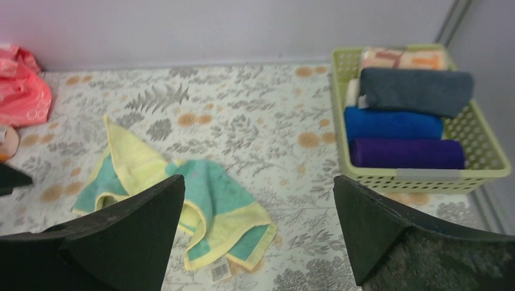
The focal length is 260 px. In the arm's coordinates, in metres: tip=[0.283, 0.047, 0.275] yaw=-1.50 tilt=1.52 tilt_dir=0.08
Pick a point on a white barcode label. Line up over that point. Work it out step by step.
White barcode label: at (220, 272)
Spot straight below the gripper: (281, 277)
Error right in the picture ~ -0.089 m
Error up in the picture ~ 0.007 m
Picture right, in the arm's axes = (cos(yaw), sin(yaw)) = (cos(-1.50), sin(-1.50)) = (0.071, -0.997)
Picture up, in the arm's axes = (-sin(yaw), cos(yaw)) = (0.997, 0.071)
Move = error right * picture right + error up * picture up = -0.089 * (0.071, -0.997) + 0.007 * (0.997, 0.071) = (0.001, 0.089) m
Target = tip + move = (0.283, 0.047) + (0.001, 0.089) = (0.284, 0.136) m
Length of the move = sqrt(0.001**2 + 0.089**2) = 0.089 m
Lined up before moving (within 0.02 m)? 0.089 >= 0.02, so no
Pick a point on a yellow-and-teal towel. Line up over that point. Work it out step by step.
Yellow-and-teal towel: at (226, 220)
Spot straight below the gripper: (281, 277)
Error right in the picture ~ -0.084 m
Error up in the picture ~ 0.082 m
Picture right, in the arm's axes = (cos(yaw), sin(yaw)) = (cos(-1.50), sin(-1.50)) = (0.071, -0.997)
Picture up, in the arm's axes = (-sin(yaw), cos(yaw)) = (0.997, 0.071)
Move = error right * picture right + error up * picture up = -0.084 * (0.071, -0.997) + 0.082 * (0.997, 0.071) = (0.076, 0.090) m
Target = tip + move = (0.283, 0.047) + (0.076, 0.090) = (0.359, 0.137) m
Length of the move = sqrt(0.076**2 + 0.090**2) = 0.118 m
Lined up before moving (within 0.02 m)? 0.118 >= 0.02, so no
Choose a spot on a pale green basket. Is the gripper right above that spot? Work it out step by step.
Pale green basket: at (467, 130)
Spot straight below the gripper: (281, 277)
Error right in the picture ~ 0.306 m
Error up in the picture ~ 0.198 m
Picture right, in the arm's axes = (cos(yaw), sin(yaw)) = (cos(-1.50), sin(-1.50)) = (0.071, -0.997)
Picture up, in the arm's axes = (-sin(yaw), cos(yaw)) = (0.997, 0.071)
Move = error right * picture right + error up * picture up = 0.306 * (0.071, -0.997) + 0.198 * (0.997, 0.071) = (0.219, -0.291) m
Target = tip + move = (0.283, 0.047) + (0.219, -0.291) = (0.502, -0.244) m
Length of the move = sqrt(0.219**2 + (-0.291)**2) = 0.364 m
Lined up (within 0.02 m)? 0.364 >= 0.02, so no
